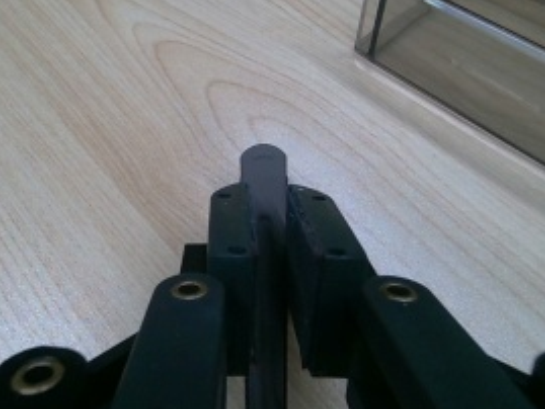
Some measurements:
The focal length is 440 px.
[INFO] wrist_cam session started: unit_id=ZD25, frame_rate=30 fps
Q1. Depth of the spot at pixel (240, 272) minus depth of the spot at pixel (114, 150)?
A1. -0.058 m

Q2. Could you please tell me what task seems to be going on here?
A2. The gripper seems to be picking up or moving a dark, rod-like object, perhaps to place it in the clear container.

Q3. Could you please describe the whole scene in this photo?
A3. A black two-jaw gripper reaches in from the bottom of the view, with a dark, round-ended rod-like object between its jaws. Beneath it is a pale surface with a wood-grain pattern. Part of a clear, see-through container is visible in the upper right corner.

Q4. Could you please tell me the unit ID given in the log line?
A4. ZD25

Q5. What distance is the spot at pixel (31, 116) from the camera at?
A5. 0.139 m

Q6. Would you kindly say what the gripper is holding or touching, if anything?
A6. A dark, round-ended rod-like object

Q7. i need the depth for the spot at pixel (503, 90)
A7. 0.125 m

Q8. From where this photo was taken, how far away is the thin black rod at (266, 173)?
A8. 0.102 m

